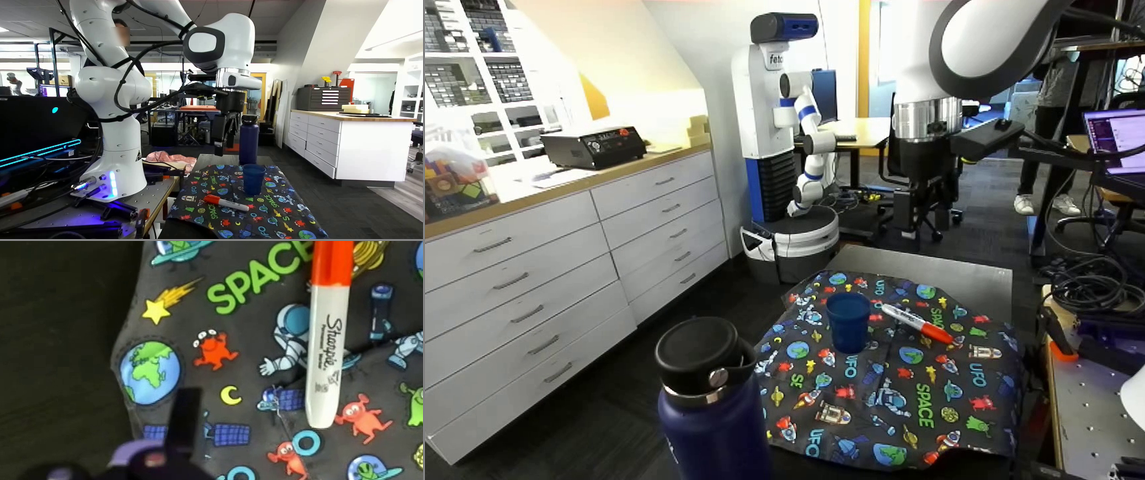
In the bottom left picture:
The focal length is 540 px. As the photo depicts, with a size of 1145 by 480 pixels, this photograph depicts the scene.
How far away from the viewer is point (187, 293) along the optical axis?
1.062 feet

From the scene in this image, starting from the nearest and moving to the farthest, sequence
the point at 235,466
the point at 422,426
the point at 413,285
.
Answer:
1. the point at 413,285
2. the point at 422,426
3. the point at 235,466

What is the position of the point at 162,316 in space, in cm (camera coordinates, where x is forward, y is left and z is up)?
(32.9, 2.9, 2.7)

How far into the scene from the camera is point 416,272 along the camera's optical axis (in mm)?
308

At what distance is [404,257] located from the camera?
30.7 centimetres

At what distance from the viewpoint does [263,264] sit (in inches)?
12.43

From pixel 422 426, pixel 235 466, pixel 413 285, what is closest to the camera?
pixel 413 285

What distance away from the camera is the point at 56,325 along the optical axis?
1.117 feet

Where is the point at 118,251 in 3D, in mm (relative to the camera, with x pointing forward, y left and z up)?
(323, 54, 64)

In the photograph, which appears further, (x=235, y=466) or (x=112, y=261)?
(x=235, y=466)

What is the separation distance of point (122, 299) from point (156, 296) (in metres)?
0.022

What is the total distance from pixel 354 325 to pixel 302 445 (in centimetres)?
8.4

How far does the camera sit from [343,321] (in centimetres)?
30.9

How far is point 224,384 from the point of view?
13.35 inches

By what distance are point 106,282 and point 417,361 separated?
0.193m

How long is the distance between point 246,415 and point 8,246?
176 millimetres

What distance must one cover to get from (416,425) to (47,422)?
0.775 ft

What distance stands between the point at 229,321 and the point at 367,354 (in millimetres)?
86

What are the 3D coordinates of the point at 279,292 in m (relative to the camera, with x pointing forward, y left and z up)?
(0.319, -0.041, 0.040)

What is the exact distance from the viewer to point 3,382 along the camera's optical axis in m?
0.355

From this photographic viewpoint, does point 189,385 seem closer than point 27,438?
Yes

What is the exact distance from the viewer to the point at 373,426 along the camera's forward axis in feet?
1.108

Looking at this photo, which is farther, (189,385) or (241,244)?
(189,385)
